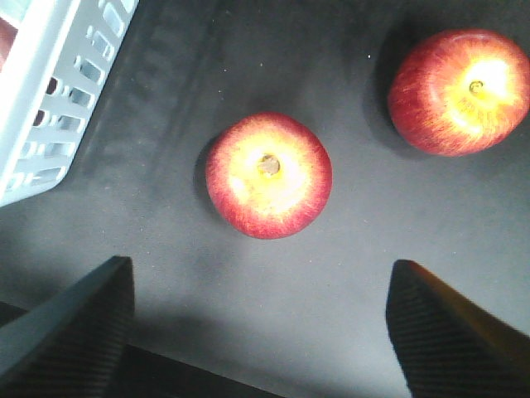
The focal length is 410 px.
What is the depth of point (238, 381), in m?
0.310
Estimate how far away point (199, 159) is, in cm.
30.5
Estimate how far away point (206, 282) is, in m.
0.307
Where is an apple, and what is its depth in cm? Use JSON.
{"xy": [459, 95], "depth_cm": 24.8}
